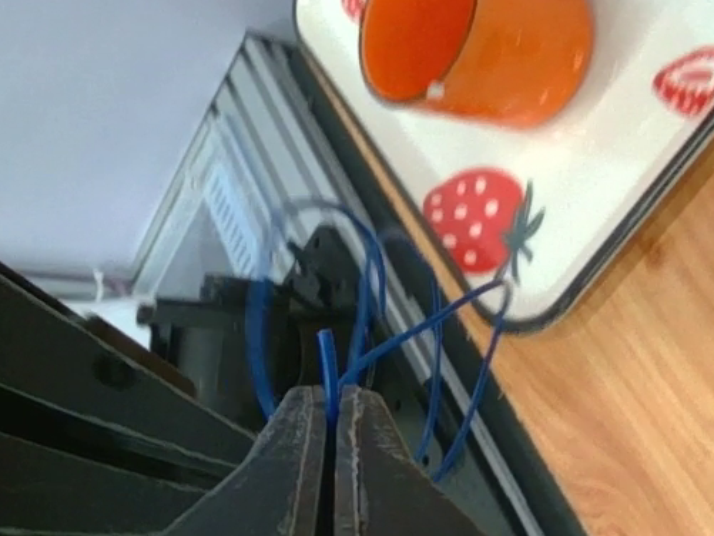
depth from camera for the orange mug near (x=480, y=24)
A. 23.0cm
B. 41.4cm
Answer: B
How far apart, point to point, are the orange mug near (x=480, y=24) and the surface at (x=137, y=357)?
A. 40.4cm
B. 25.7cm
Answer: B
Tell me which of the surface at (x=174, y=394) and the surface at (x=245, y=522) sits nearer to the lens.
A. the surface at (x=245, y=522)
B. the surface at (x=174, y=394)
Answer: A
Find the depth of the surface at (x=197, y=205).
A. 39.1cm
B. 80.4cm
C. 340.6cm
D. 165.5cm
Answer: B
